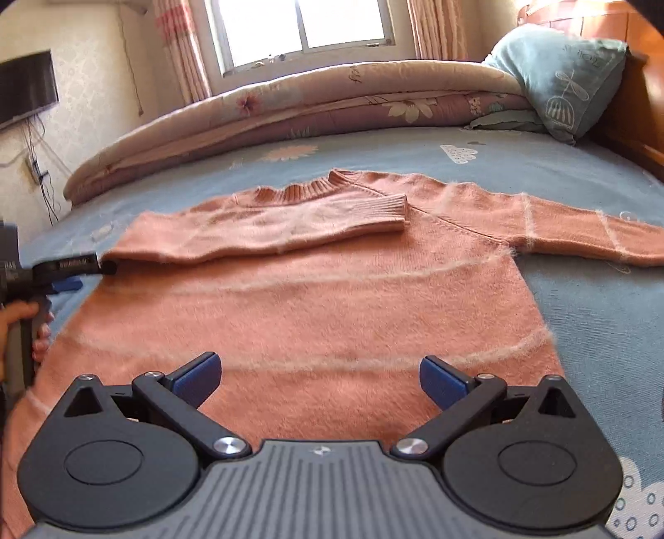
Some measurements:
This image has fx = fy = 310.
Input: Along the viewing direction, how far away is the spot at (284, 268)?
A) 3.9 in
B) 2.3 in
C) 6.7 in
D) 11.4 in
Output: D
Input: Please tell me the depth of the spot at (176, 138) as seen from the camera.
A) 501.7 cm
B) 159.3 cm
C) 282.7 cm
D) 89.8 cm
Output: D
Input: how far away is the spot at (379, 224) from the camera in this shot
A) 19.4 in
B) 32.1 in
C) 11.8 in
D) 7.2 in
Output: C
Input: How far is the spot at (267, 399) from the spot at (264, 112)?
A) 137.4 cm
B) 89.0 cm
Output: B
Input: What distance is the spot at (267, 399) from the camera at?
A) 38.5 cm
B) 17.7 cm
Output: B
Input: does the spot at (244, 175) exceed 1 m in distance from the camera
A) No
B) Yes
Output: A
